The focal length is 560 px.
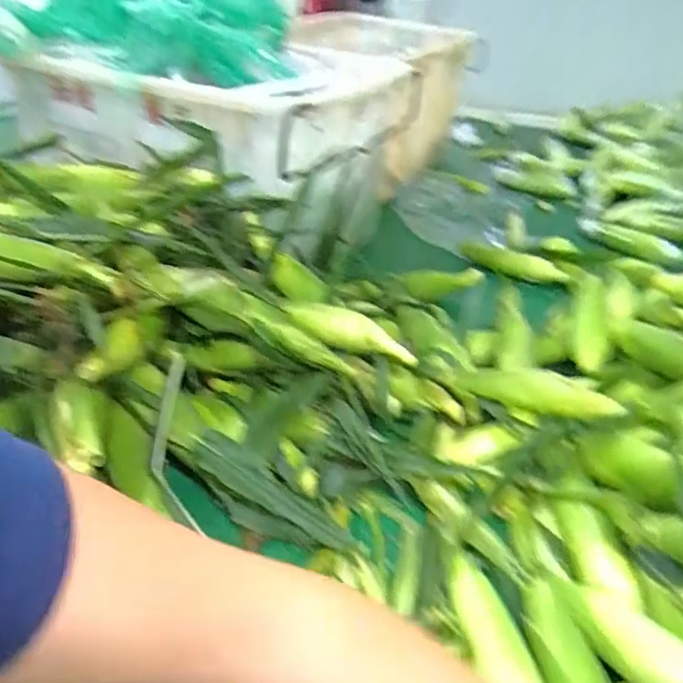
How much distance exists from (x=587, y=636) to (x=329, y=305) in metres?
0.48

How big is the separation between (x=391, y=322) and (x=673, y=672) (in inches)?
21.54

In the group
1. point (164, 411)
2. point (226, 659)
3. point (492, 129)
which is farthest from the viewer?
point (492, 129)

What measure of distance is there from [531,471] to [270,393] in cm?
33.6

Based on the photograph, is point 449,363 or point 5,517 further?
point 449,363

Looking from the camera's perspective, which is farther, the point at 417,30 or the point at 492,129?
the point at 492,129

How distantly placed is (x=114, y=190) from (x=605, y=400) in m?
0.69

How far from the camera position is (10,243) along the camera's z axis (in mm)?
591

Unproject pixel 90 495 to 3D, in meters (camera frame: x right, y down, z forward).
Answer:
(-0.098, 0.060, 0.218)

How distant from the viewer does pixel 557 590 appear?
544mm

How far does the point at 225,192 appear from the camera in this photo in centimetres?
74.6

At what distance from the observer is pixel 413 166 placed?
1.92 meters

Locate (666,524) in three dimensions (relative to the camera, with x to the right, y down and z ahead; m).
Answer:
(0.307, 0.173, 0.528)

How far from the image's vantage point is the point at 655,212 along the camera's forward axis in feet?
4.60

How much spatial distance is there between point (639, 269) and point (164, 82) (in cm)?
89.1

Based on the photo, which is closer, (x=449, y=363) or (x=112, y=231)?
(x=112, y=231)

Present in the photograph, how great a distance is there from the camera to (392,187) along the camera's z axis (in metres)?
1.39

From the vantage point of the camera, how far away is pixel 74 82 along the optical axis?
0.84m

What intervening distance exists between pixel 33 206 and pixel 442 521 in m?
0.61

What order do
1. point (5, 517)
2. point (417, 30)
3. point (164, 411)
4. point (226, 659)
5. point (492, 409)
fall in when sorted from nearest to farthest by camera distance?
1. point (5, 517)
2. point (226, 659)
3. point (164, 411)
4. point (492, 409)
5. point (417, 30)

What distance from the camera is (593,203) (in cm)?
147.0

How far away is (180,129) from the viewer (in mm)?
827

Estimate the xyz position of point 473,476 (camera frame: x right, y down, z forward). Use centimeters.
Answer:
(15.4, 15.7, 65.3)
